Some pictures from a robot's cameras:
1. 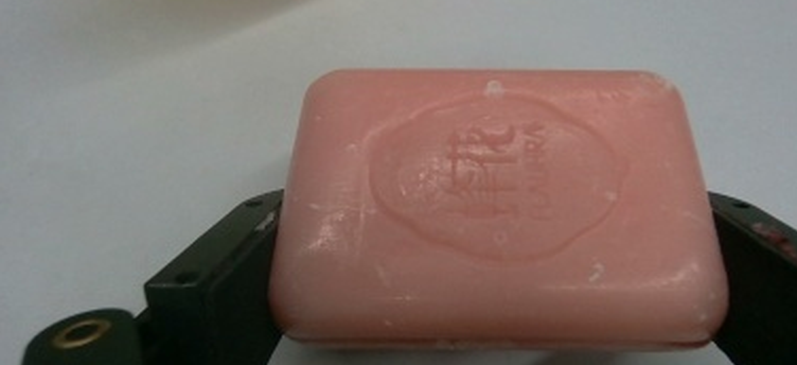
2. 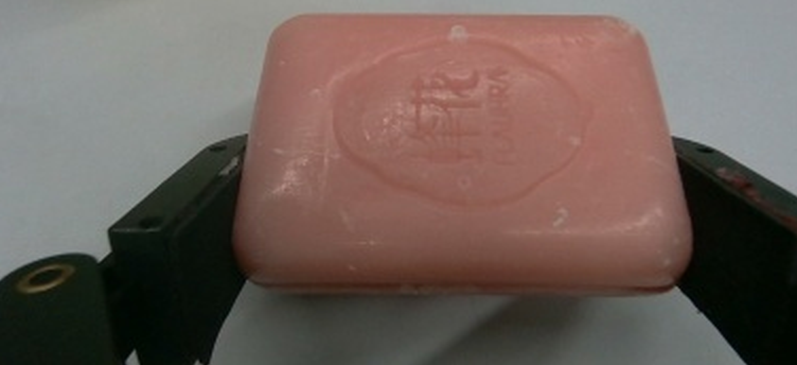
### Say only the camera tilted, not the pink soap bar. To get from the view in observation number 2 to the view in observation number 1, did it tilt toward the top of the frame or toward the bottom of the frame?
toward the top of the frame

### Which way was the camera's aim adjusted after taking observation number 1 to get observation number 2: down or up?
down

